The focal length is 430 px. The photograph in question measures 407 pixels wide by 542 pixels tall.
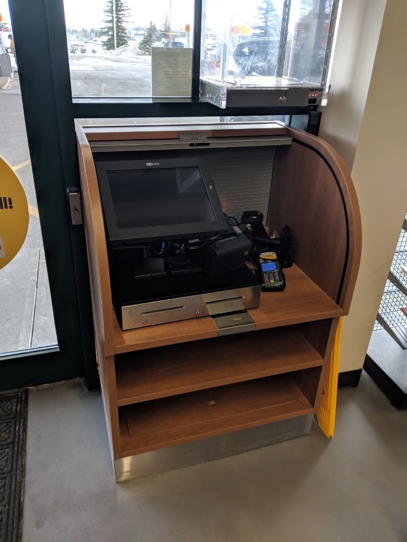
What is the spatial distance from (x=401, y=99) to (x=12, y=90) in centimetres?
140

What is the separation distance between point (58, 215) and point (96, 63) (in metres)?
0.60

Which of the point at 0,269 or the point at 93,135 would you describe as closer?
the point at 93,135

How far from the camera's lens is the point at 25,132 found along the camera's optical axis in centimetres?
160

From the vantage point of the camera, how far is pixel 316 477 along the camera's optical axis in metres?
1.75

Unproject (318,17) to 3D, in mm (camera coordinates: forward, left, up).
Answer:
(1565, -418, 926)

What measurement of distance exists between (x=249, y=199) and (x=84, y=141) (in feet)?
2.67

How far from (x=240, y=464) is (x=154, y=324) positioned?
81 cm

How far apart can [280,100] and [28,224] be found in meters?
1.12

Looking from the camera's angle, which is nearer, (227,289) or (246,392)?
(227,289)

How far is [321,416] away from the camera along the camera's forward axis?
1921 mm

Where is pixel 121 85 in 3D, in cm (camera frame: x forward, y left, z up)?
(163, 31, 71)

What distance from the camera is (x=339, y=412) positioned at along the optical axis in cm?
205

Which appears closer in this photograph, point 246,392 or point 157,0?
point 157,0

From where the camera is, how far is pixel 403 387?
2070 mm

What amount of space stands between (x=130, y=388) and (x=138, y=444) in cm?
26

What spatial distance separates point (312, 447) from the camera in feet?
6.15

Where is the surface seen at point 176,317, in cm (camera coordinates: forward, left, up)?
(142, 9, -15)

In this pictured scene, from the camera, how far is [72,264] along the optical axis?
74.1 inches

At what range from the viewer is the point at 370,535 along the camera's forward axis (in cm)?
156

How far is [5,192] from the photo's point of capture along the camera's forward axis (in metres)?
1.71
